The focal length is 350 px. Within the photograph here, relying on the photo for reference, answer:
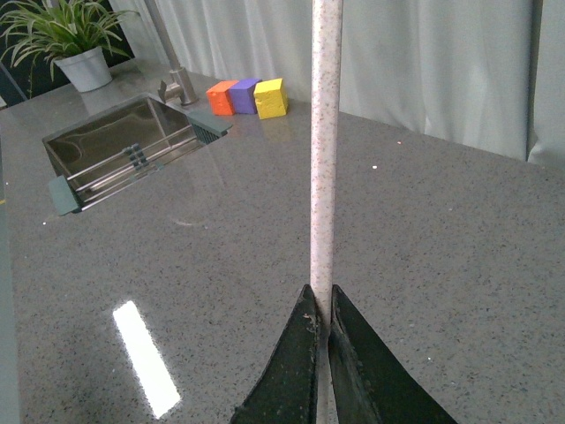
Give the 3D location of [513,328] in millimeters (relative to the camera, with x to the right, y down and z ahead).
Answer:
(199, 97, 301)

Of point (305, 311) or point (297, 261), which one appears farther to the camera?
point (297, 261)

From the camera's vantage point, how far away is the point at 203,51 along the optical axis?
3.453 ft

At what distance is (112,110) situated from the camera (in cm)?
103.8

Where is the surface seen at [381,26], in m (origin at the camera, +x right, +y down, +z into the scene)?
(0.153, -0.293, 0.540)

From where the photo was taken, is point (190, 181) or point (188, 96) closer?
point (190, 181)

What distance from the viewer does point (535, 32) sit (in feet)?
1.234

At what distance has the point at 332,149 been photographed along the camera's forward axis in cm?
8.0

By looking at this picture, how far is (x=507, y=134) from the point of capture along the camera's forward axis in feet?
1.543

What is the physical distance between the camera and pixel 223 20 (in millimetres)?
877

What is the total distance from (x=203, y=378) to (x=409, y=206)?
0.316m

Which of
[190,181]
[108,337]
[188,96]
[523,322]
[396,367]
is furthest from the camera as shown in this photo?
[188,96]

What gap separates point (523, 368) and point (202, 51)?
1.088 m

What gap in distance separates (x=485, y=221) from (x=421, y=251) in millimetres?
86

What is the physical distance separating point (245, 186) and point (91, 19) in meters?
1.097

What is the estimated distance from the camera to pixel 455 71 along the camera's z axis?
1.625 ft

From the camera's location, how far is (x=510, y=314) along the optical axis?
310mm

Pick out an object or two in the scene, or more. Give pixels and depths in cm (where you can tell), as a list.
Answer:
- orange block (222, 98): 81.5 cm
- chopstick (322, 159): 8.0 cm
- potted plant (66, 40): 114.6 cm
- yellow block (271, 98): 74.6 cm
- faucet (177, 84): 92.0 cm
- sink (124, 150)
